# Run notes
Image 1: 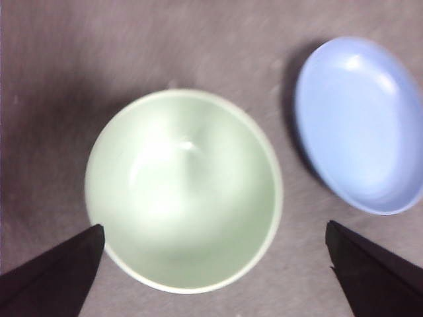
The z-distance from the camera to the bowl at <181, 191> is 253 millimetres.
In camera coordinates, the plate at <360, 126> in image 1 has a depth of 345 millimetres.
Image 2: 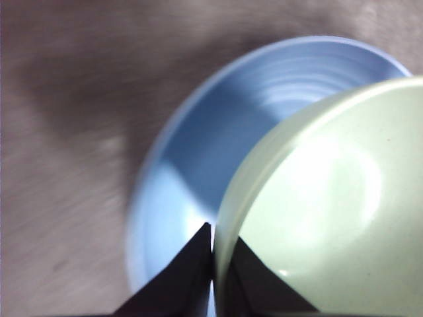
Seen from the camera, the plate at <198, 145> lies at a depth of 163 millimetres.
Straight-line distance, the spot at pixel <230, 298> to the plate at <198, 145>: 90 millimetres.
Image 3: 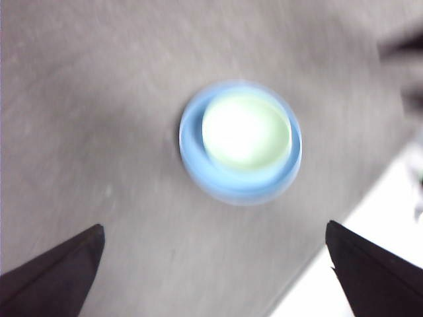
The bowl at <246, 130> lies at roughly 507 millimetres from the camera.
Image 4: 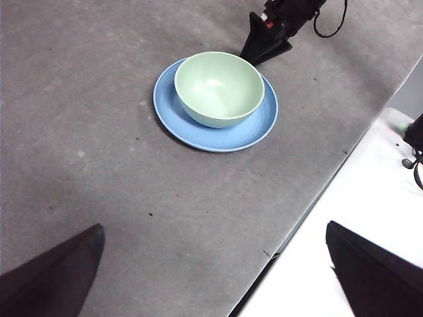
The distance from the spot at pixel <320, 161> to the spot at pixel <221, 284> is 241 millimetres.
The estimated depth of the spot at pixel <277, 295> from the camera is 364 millimetres.
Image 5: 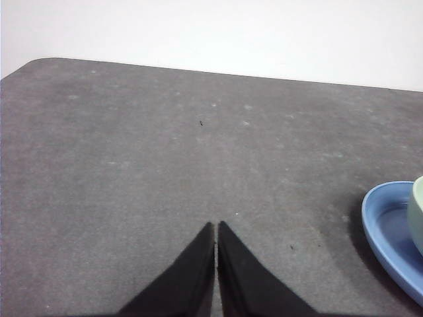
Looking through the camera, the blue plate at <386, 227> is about 316 millimetres away.
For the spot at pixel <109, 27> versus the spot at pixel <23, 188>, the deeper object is the spot at pixel <109, 27>.
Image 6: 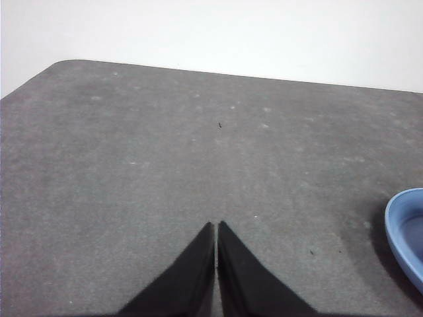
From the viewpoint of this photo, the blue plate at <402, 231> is 309 millimetres away.
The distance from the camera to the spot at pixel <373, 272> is 265 millimetres.
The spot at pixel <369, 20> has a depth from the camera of 662 millimetres.
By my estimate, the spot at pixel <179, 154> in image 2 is 159 millimetres from the camera.
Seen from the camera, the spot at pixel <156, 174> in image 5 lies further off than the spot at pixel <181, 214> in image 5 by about 53 millimetres.
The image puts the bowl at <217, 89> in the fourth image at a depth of 515 millimetres.
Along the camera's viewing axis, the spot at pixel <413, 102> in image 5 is 711 millimetres out.
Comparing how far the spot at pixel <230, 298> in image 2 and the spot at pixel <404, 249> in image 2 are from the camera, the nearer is the spot at pixel <230, 298> in image 2.
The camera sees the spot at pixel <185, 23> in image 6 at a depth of 648 millimetres.
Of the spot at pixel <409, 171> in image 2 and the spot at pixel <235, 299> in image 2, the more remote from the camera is the spot at pixel <409, 171> in image 2.
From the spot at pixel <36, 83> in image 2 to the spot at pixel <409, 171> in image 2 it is 188 millimetres.
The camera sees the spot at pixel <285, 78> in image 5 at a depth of 739 millimetres.
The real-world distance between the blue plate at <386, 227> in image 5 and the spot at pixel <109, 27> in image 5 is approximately 623 millimetres.
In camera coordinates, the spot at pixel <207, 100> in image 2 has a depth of 157 millimetres.
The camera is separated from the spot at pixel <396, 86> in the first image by 374 millimetres.
